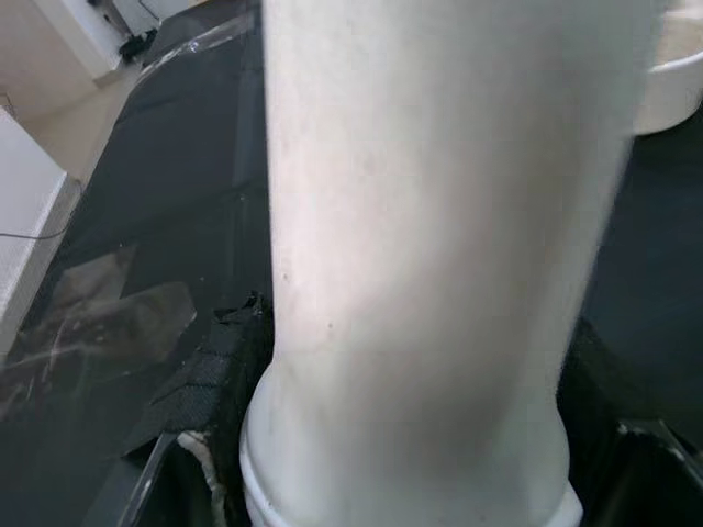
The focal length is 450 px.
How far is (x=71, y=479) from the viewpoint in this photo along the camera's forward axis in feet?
0.691

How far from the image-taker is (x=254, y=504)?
0.061m

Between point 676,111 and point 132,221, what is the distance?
13.69 inches

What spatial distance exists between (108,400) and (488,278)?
0.245 m

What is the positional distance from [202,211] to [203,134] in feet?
0.342

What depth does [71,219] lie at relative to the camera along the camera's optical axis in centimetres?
37.5

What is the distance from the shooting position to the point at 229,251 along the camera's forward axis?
27.6cm

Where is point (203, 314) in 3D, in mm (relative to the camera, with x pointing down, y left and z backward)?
(30, 85, -253)

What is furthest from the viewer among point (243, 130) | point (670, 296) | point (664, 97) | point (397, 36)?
point (243, 130)

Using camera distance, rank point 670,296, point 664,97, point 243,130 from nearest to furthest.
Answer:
point 670,296 → point 664,97 → point 243,130

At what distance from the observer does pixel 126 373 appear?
0.800 ft

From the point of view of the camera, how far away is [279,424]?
6.3 centimetres

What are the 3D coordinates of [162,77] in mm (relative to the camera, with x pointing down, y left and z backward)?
(-211, 218, -504)

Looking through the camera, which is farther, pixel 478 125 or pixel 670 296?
pixel 670 296

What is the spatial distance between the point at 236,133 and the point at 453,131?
1.128 feet

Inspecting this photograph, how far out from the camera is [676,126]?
0.711 feet

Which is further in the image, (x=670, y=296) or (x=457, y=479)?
(x=670, y=296)

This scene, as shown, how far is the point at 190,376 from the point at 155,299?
8.93 inches

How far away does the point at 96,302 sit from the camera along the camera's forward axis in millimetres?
292

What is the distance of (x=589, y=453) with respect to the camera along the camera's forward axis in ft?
0.211

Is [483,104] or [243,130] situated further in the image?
[243,130]

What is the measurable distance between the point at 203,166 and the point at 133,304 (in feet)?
0.410

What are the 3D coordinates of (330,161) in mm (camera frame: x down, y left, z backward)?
(-12, 3, -54)
